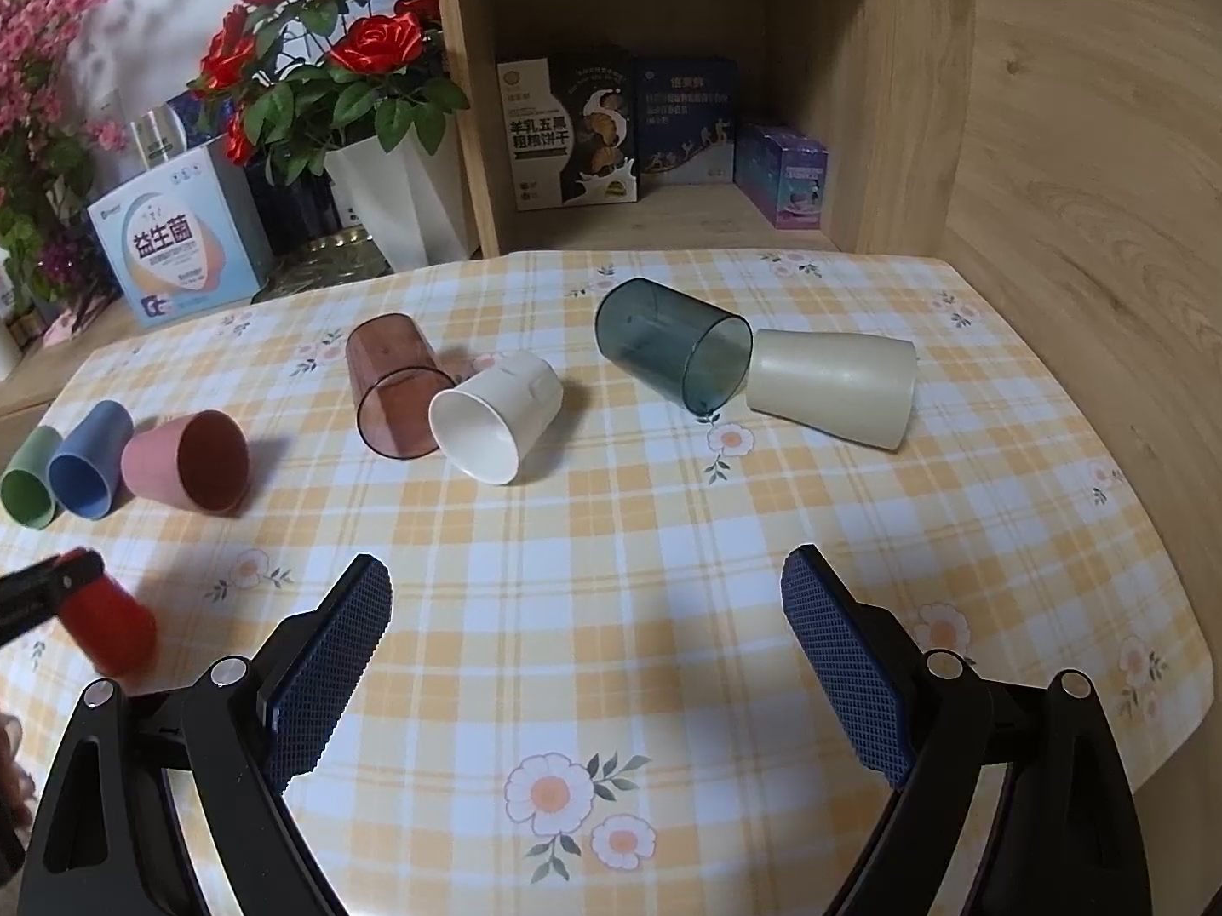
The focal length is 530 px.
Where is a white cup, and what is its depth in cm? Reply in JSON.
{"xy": [484, 437], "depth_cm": 32.4}
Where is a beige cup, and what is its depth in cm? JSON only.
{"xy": [843, 384], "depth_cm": 28.7}
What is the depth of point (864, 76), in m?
0.411
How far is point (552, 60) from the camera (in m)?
0.552
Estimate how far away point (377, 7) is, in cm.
41.1
